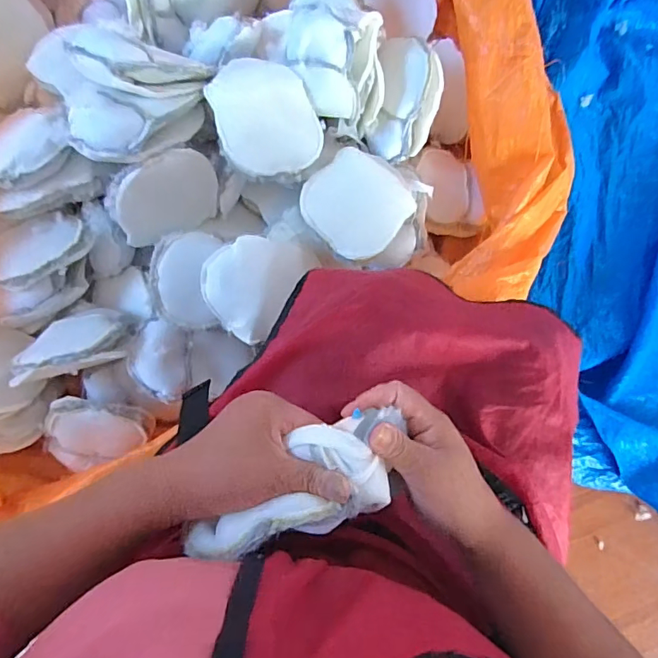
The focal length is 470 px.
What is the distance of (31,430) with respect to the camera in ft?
2.273

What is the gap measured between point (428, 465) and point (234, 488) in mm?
130

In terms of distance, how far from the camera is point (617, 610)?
77.8 centimetres

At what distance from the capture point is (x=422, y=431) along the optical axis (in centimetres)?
33.8

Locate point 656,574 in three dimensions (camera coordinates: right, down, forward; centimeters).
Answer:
(55.9, 41.8, 79.4)

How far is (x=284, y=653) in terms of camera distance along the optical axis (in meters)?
0.200

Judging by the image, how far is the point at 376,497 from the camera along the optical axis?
31.8 cm

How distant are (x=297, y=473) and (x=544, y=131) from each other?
59.3cm

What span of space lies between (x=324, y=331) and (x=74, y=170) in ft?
1.478

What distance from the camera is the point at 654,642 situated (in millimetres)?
773

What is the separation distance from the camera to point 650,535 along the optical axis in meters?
0.797

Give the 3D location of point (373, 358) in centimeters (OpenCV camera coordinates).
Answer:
(4.2, 2.8, 43.6)

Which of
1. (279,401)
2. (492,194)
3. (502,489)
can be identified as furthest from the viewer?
(492,194)

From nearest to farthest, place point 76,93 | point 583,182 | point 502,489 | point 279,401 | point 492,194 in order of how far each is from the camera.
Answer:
point 279,401 < point 502,489 < point 76,93 < point 492,194 < point 583,182

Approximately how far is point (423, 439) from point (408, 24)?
77.4 centimetres

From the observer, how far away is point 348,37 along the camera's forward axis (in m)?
0.615

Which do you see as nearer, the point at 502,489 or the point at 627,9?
the point at 502,489

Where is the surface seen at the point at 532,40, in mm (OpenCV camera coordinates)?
(276, -392, 623)

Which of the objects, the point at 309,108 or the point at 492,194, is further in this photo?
the point at 492,194

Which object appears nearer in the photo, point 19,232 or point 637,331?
point 19,232

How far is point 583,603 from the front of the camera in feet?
1.087

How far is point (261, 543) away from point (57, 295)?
55.7 cm

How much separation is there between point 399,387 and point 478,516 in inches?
4.02
